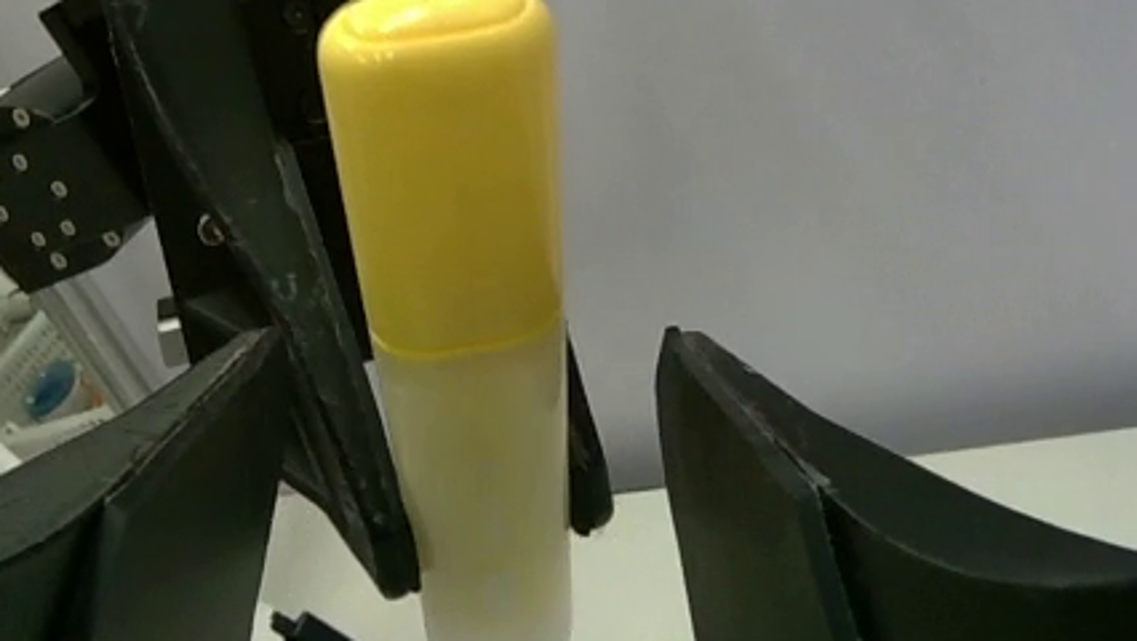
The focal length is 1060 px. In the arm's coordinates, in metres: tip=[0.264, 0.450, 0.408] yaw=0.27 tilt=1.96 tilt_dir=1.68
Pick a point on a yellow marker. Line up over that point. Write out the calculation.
Yellow marker: pixel (439, 70)
Spot straight below the gripper: (544, 511)
Error right in the image ≈ 0.014 m (measured parallel to the ground, though from here the point appears left of the landing spot)
Error up in the image ≈ -0.023 m (measured parallel to the ground, though from here the point appears above the landing spot)
Image right, in the arm's axes = (cos(yaw), sin(yaw)) = (cos(0.27), sin(0.27)) = (0.964, 0.267)
Image up, in the arm's axes = (-sin(yaw), cos(yaw)) = (-0.267, 0.964)
Move = error right × image right + error up × image up = 0.014 × (0.964, 0.267) + (-0.023) × (-0.267, 0.964) = (0.020, -0.018) m
Target = tip + move = (0.264, 0.450) + (0.020, -0.018) = (0.284, 0.432) m
Length of the move = √(0.020² + (-0.018)²) = 0.027 m
Lined up before the move (within 0.02 m)? 0.027 ≥ 0.02, so no
